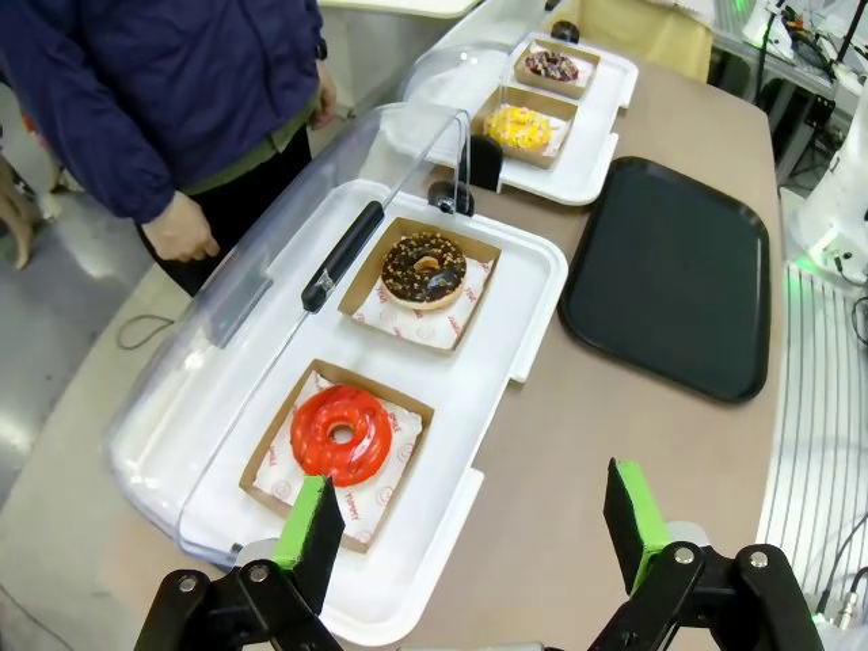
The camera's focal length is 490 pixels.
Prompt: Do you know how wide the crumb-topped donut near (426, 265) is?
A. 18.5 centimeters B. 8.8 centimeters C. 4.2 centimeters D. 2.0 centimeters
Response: B

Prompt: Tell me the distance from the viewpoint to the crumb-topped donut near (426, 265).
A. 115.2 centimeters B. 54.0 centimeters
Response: B

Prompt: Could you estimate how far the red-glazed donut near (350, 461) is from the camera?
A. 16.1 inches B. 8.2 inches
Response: A

